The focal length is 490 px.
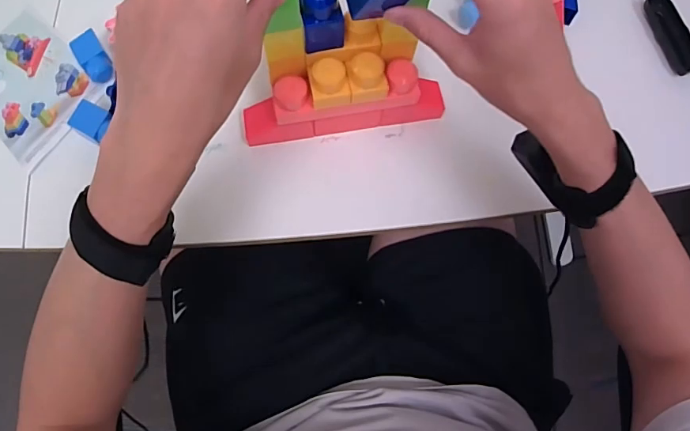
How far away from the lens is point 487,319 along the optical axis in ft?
1.664

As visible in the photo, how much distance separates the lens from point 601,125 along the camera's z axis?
11.20 inches

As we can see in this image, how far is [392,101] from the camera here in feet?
1.363

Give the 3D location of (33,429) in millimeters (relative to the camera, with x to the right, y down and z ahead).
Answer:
(-220, 169, 280)

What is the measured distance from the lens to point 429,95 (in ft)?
1.505

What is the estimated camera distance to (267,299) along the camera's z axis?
0.529 metres

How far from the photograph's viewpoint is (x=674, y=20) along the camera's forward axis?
50.3cm

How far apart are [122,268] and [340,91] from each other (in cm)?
22.4

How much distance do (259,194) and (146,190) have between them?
0.203 m

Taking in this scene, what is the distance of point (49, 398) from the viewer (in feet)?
0.915

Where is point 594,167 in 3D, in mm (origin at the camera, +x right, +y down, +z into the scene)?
(164, -26, 285)

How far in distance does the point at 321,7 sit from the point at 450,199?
9.50 inches

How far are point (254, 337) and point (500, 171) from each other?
0.312m

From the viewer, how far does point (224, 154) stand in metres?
0.448

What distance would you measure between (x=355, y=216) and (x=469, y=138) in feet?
0.463

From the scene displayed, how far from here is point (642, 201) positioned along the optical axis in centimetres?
31.1

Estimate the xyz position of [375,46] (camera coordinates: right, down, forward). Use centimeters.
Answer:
(2.7, -13.6, 37.7)
